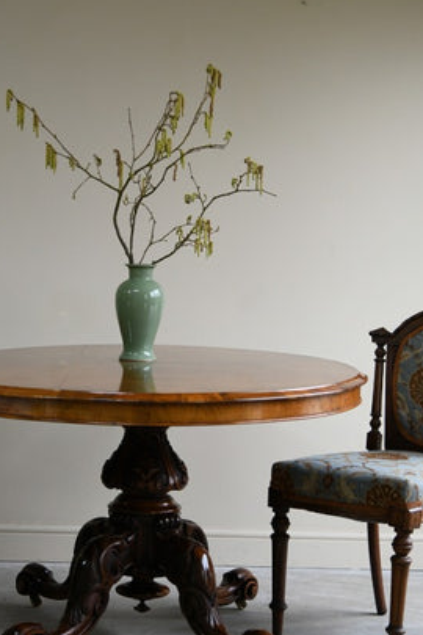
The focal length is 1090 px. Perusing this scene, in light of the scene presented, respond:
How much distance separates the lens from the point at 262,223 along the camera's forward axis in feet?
13.2

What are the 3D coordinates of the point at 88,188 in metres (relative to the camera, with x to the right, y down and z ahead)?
(-0.45, -0.47, 3.96)

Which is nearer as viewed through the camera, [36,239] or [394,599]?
[394,599]

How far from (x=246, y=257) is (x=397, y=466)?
3.94 ft

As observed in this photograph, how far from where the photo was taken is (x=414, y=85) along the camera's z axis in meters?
4.04

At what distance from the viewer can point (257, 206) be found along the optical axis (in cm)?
402

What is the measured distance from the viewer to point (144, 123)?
3965 mm

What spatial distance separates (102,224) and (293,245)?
0.70 metres

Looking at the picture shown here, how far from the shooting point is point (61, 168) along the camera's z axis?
3944mm

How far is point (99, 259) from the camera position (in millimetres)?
3973

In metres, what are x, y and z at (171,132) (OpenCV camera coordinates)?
(-0.15, -0.67, 3.97)

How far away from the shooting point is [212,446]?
159 inches

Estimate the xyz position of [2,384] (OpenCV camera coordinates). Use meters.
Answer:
(-0.50, 0.16, 2.60)

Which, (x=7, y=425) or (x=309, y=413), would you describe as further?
(x=7, y=425)

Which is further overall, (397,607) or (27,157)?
(27,157)

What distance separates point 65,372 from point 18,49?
1588mm

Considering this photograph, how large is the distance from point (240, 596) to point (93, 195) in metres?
1.51

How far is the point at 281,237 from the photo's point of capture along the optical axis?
4023mm

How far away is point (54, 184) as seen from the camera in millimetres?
3955

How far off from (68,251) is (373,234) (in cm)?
112

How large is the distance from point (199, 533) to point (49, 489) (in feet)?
3.06
